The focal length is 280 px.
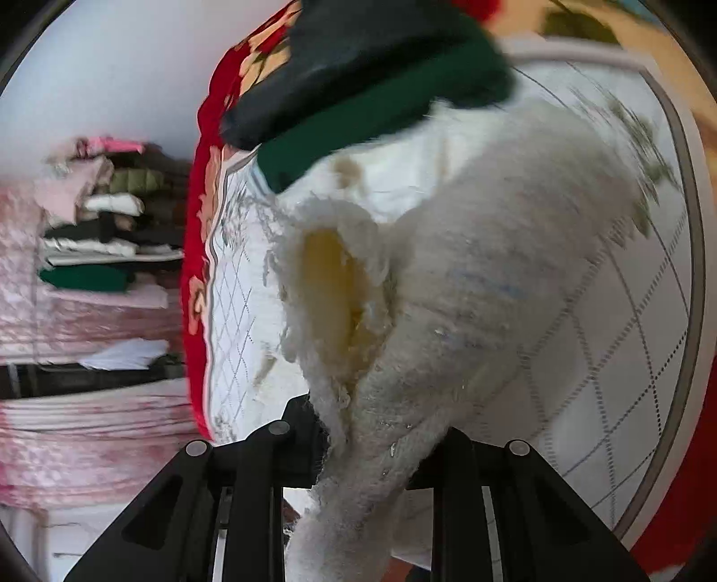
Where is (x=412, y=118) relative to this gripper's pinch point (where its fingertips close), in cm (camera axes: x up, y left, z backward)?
(17.4, -3.9, -3.3)

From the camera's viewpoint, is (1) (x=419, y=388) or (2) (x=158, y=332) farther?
(2) (x=158, y=332)

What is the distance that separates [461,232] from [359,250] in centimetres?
3.7

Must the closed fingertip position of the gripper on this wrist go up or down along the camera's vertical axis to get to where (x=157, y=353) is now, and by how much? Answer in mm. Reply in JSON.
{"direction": "down", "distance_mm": 258}

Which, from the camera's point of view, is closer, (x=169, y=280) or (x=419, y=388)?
(x=419, y=388)

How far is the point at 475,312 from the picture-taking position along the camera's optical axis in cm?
8.5

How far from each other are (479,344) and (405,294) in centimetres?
3.1

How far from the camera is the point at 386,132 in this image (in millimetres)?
179

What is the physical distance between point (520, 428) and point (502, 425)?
12 mm

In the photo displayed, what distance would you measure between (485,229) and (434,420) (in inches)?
2.63

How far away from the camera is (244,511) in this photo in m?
0.043

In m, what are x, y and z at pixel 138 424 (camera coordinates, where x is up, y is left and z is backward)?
(-0.792, 1.482, -1.287)

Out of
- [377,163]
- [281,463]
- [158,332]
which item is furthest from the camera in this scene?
[158,332]

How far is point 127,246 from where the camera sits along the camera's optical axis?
1.107 meters

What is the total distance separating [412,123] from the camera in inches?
6.44

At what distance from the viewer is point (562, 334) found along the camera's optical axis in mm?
110

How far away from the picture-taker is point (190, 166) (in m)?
1.517

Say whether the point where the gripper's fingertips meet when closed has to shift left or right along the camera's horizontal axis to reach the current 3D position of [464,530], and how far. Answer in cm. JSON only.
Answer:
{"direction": "right", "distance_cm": 2.1}

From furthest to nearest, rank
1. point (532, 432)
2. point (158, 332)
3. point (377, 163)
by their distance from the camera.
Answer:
point (158, 332) > point (377, 163) > point (532, 432)

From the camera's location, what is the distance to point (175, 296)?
4.930 feet

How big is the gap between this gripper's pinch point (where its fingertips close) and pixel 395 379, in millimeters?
52

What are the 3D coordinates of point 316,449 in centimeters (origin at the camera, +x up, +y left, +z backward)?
(-4.1, 1.2, -7.2)

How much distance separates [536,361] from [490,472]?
3.31 inches

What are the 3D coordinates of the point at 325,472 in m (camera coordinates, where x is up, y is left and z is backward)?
(-0.050, 0.010, -0.072)

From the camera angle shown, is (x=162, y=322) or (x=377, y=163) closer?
(x=377, y=163)

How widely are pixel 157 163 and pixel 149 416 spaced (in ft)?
5.695

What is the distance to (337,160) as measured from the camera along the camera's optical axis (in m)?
0.217
